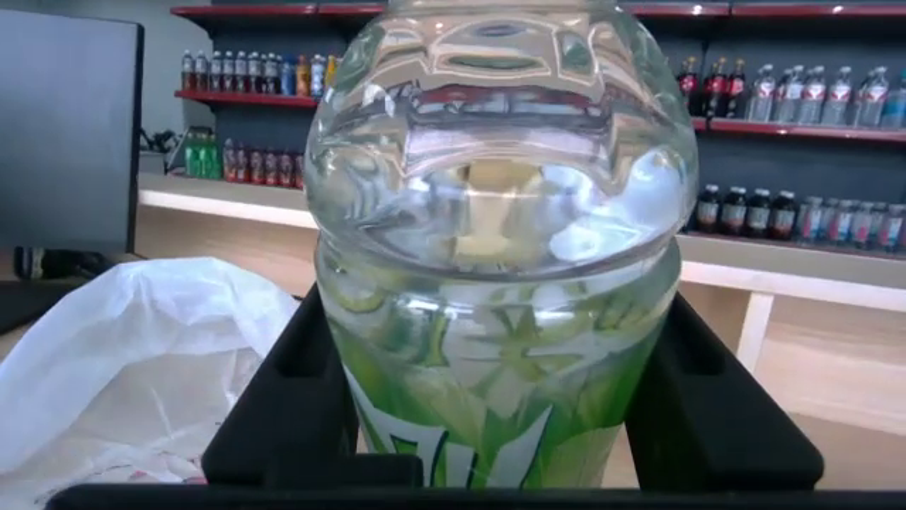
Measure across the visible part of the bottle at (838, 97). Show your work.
True size ≈ 18.9 cm
Opposite edges: (832, 125), (845, 67)
Size in pixels = √((845 - 832)² + (125 - 67)²) = 59 px
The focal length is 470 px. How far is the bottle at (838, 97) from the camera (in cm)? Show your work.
Distance = focal length · true size / size in pixels = 470 · 18.9 / 59 = 150.6 cm
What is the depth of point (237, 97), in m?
1.926
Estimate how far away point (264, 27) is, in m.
1.901
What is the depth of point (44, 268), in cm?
72.2
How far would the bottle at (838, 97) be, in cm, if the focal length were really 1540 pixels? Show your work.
Distance = focal length · true size / size in pixels = 1540 · 18.9 / 59 = 493.3 cm
